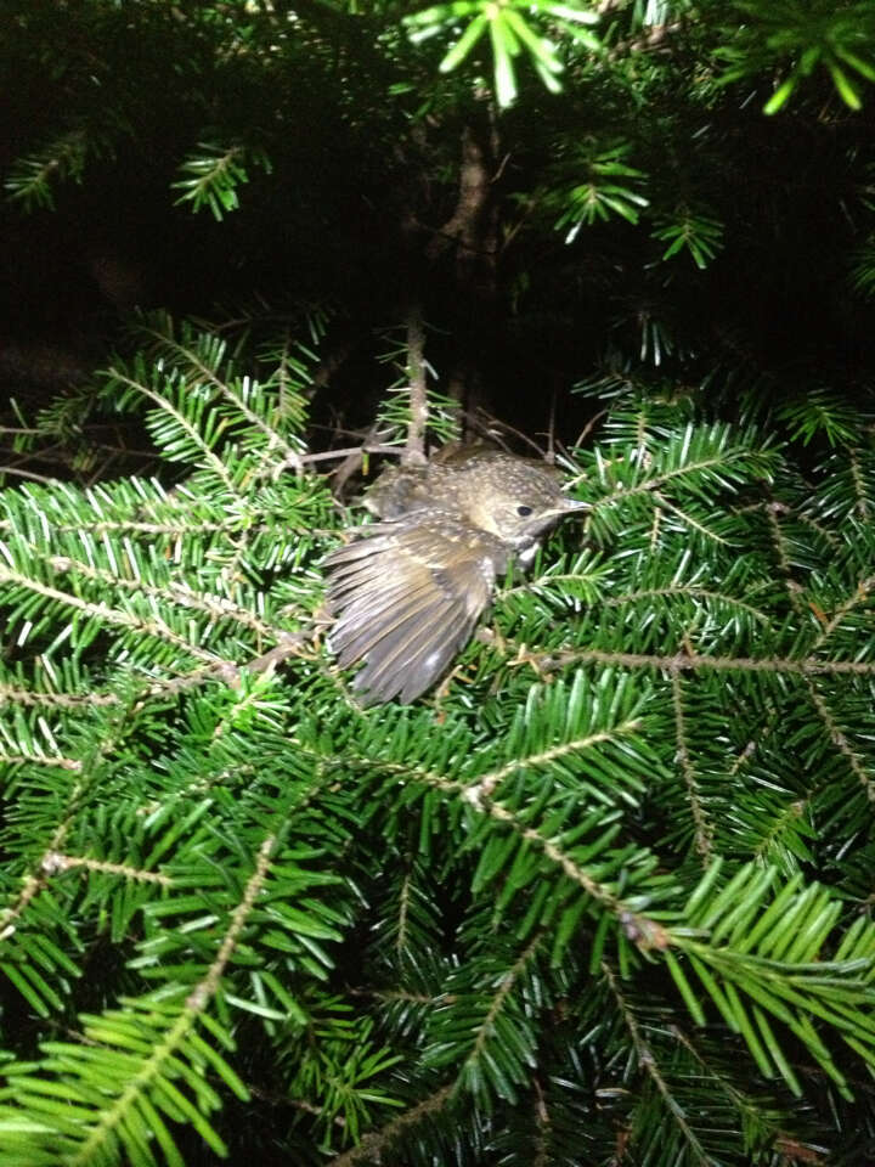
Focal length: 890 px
Question: camera to the spot at pixel (x=780, y=649) distance pls
Measure in cm. Round it.
Answer: 29

Question: Depth of the fir branch at (x=690, y=779) from the viewer? Measure in cm. Round it.
Answer: 26

Question: Estimate how far the fir branch at (x=690, y=779) lies from the brown branch at (x=416, y=390) in the physical scene. Measure in cm. Round it.
Answer: 21

Question: which one is more distant the brown branch at (x=416, y=390) or the spot at pixel (x=126, y=278)
Answer: spot at pixel (x=126, y=278)

